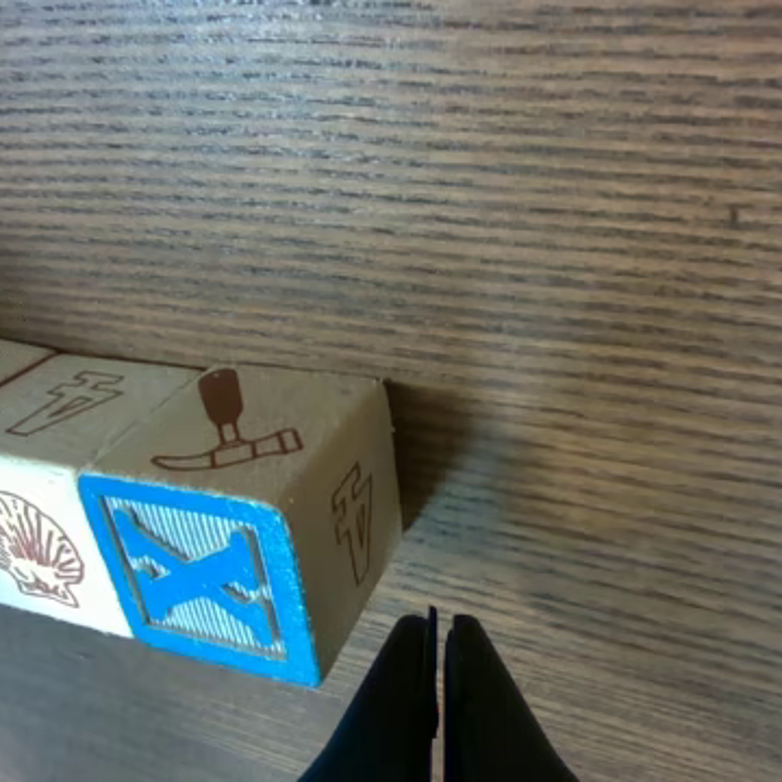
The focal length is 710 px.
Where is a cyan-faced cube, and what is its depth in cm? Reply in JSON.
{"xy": [240, 498], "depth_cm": 7.9}
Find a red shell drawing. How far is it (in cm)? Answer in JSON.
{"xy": [18, 535], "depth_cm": 9.5}
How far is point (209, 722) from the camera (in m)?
0.171
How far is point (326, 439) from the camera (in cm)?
8.8
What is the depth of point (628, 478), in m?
0.096
